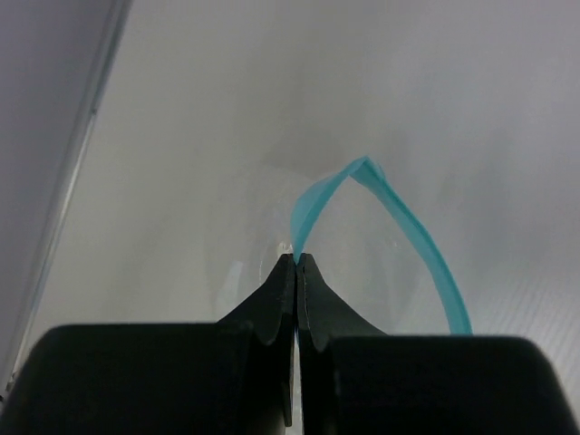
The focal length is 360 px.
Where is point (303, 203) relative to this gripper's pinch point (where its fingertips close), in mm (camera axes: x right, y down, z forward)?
(6, -31, 143)

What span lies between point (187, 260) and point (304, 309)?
0.266 m

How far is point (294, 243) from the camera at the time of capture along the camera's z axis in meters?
0.281

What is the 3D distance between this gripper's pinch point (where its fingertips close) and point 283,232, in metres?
0.154

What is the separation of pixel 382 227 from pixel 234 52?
0.662 ft

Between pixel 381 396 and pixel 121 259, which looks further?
pixel 121 259

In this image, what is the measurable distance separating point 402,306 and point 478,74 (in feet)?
0.592

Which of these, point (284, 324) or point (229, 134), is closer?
point (284, 324)

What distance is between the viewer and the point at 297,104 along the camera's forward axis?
0.297m

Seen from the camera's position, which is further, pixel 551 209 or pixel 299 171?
pixel 299 171

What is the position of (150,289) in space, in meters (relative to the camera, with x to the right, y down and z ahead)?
(-0.141, 0.070, 0.346)

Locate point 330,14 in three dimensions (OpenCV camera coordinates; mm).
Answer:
(29, -167, 287)

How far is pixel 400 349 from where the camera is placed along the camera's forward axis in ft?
0.107

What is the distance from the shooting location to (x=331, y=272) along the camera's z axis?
288mm

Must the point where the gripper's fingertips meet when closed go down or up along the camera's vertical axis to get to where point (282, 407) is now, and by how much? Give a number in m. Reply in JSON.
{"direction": "down", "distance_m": 0.016}

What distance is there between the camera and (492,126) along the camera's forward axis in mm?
252

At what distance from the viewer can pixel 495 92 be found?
0.824ft

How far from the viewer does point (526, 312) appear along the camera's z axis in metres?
0.247

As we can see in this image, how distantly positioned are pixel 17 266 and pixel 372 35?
18.18 inches

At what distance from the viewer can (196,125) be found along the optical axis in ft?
1.074

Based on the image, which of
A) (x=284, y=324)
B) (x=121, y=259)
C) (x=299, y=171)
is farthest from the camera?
(x=121, y=259)

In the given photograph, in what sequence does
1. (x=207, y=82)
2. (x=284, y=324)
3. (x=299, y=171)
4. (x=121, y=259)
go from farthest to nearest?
(x=121, y=259) > (x=207, y=82) > (x=299, y=171) > (x=284, y=324)

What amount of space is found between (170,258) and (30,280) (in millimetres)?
202

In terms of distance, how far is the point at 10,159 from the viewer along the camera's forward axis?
383 millimetres

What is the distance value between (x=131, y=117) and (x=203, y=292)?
0.188 metres

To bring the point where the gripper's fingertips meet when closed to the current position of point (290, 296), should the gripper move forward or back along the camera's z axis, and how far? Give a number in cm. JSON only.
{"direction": "back", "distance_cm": 5.2}

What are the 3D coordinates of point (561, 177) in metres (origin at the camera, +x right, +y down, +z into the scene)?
(0.183, -0.028, 0.240)
